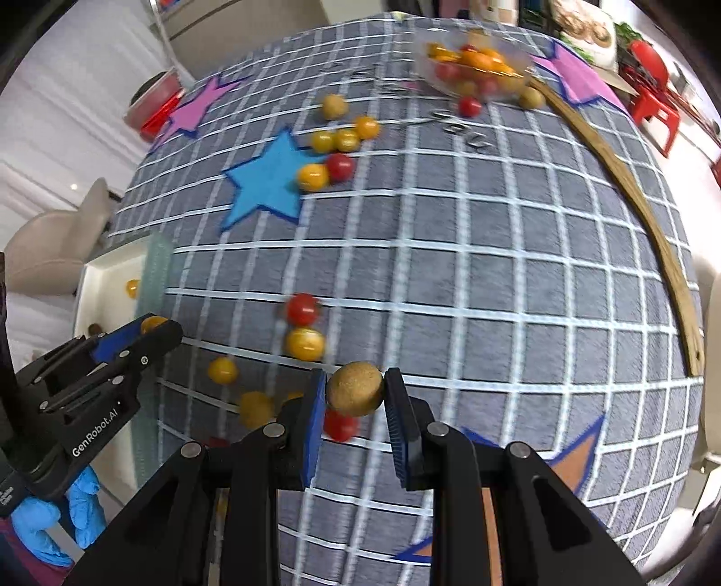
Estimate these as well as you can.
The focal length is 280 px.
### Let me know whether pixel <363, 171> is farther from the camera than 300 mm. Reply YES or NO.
NO

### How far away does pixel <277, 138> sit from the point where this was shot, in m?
about 0.243 m

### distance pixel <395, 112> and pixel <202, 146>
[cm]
about 25.4 cm

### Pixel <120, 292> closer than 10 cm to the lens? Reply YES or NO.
NO

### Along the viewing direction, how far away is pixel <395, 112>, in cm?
about 21.3 cm

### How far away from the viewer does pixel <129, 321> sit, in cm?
about 23.7 cm

